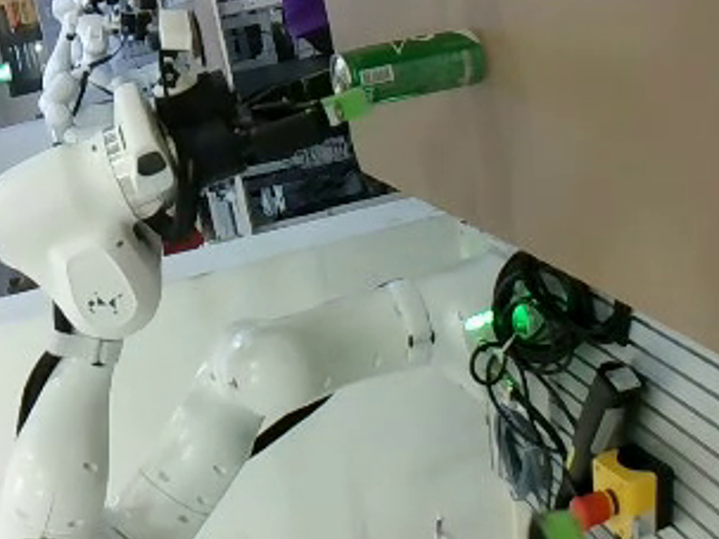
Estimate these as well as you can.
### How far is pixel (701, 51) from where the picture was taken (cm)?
48 centimetres

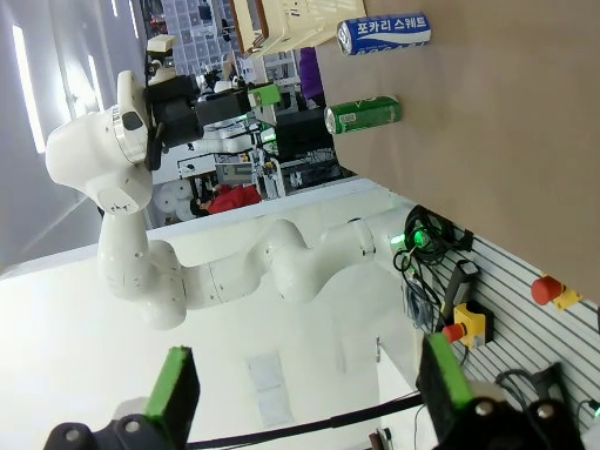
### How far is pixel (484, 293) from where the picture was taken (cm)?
82 centimetres

